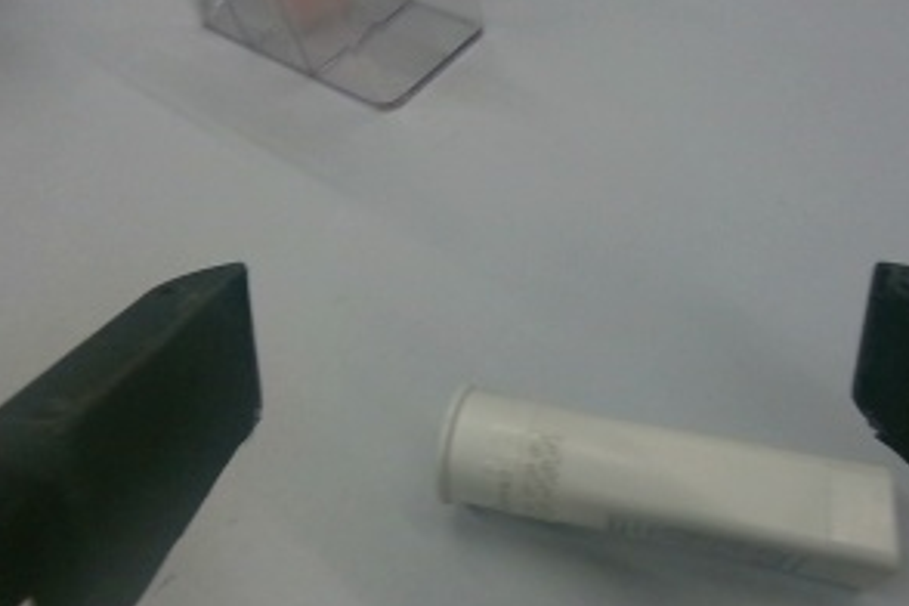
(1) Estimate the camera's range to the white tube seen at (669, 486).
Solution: 0.129 meters
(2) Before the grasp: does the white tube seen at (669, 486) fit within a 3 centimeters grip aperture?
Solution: yes
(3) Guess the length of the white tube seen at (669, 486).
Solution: 0.086 meters
